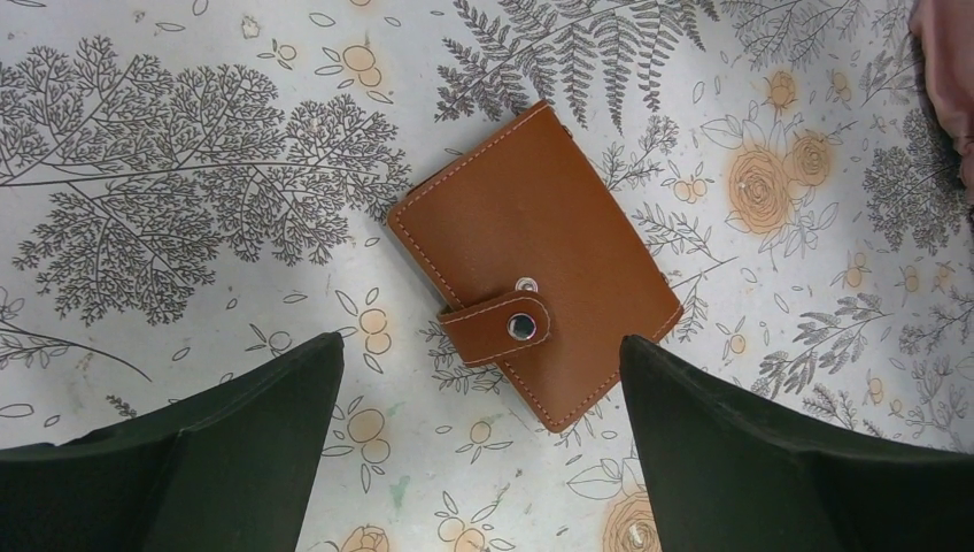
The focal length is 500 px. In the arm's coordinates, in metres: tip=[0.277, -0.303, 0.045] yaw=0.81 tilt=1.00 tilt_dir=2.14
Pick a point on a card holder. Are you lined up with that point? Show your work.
Card holder: at (516, 232)
Going straight down, the gripper lands at: (458, 340)
Gap right in the picture ≈ 0.021 m
Gap up in the picture ≈ 0.039 m
Picture right, in the arm's axes = (cos(yaw), sin(yaw)) = (cos(0.81), sin(0.81)) = (0.689, 0.724)
Picture up, in the arm's axes = (-sin(yaw), cos(yaw)) = (-0.724, 0.689)
Move = gap right × picture right + gap up × picture up = 0.021 × (0.689, 0.724) + 0.039 × (-0.724, 0.689) = (-0.014, 0.042) m
Target = tip + move = (0.277, -0.303) + (-0.014, 0.042) = (0.263, -0.261) m
Distance to move = √((-0.014)² + 0.042²) = 0.044 m
Lined up (within 0.02 m)? 0.044 ≥ 0.02, so no
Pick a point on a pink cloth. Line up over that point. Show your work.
Pink cloth: at (942, 23)
Going straight down, the gripper lands at: (458, 340)
Gap right in the picture ≈ 0.287 m
Gap up in the picture ≈ 0.179 m
Picture right, in the arm's axes = (cos(yaw), sin(yaw)) = (cos(0.81), sin(0.81)) = (0.689, 0.724)
Picture up, in the arm's axes = (-sin(yaw), cos(yaw)) = (-0.724, 0.689)
Move = gap right × picture right + gap up × picture up = 0.287 × (0.689, 0.724) + 0.179 × (-0.724, 0.689) = (0.068, 0.331) m
Target = tip + move = (0.277, -0.303) + (0.068, 0.331) = (0.345, 0.028) m
Distance to move = √(0.068² + 0.331²) = 0.338 m
Lined up before moving (within 0.02 m)? 0.338 ≥ 0.02, so no
